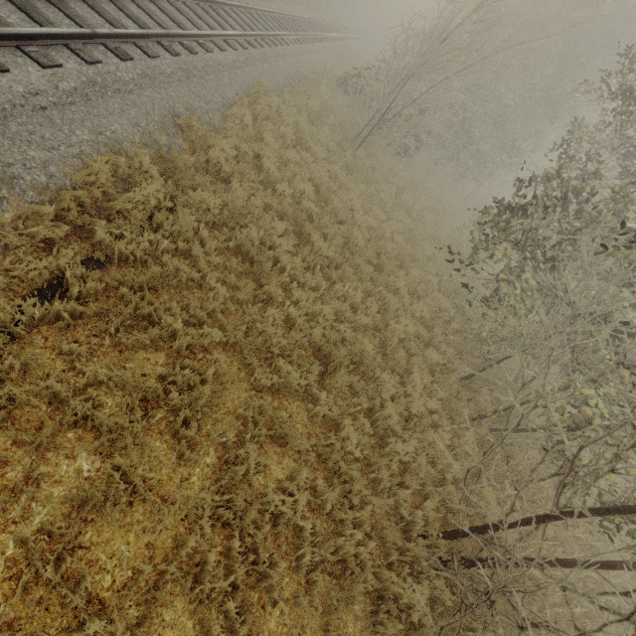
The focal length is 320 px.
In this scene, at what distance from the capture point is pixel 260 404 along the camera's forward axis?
16.5 feet

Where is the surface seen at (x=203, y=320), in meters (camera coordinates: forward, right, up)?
(5.19, -1.87, -0.04)

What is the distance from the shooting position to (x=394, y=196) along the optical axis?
47.3 feet

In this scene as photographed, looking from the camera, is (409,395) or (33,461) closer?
(33,461)

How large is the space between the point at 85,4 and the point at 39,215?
6319 mm

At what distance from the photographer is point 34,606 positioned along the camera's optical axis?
278cm

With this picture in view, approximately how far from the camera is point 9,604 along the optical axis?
2.71 metres

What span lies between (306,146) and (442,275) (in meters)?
7.28

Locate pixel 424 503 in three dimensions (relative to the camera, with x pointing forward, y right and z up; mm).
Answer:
(5809, 1951, -3385)

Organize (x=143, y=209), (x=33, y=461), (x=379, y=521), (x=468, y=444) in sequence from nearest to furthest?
(x=33, y=461) < (x=379, y=521) < (x=143, y=209) < (x=468, y=444)

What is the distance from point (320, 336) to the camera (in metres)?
6.49

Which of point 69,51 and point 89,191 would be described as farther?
point 69,51

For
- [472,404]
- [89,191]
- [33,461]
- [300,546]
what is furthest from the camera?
[472,404]

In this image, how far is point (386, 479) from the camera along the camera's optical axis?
5.55 metres

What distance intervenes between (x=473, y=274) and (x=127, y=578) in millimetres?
17155

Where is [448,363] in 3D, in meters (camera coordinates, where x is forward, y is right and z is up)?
(9.50, 3.90, -1.35)

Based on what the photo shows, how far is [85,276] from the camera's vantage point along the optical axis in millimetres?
4375

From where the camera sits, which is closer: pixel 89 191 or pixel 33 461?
pixel 33 461

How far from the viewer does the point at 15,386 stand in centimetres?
347

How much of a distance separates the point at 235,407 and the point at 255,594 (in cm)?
227

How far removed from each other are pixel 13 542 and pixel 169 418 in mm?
1708

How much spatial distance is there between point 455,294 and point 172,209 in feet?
32.4

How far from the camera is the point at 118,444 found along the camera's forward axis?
3.56 metres
